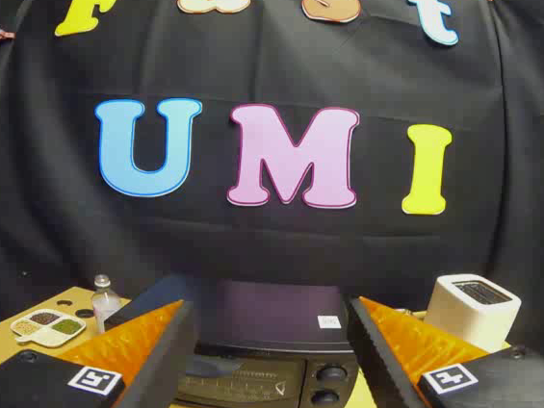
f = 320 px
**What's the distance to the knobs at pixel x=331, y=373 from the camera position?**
About 31.2 cm

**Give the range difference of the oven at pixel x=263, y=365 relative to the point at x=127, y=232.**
About -51.7 cm

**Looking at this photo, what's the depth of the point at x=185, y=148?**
About 83.6 cm

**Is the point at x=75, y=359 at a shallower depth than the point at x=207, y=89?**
Yes

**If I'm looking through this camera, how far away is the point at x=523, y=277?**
About 85.9 cm

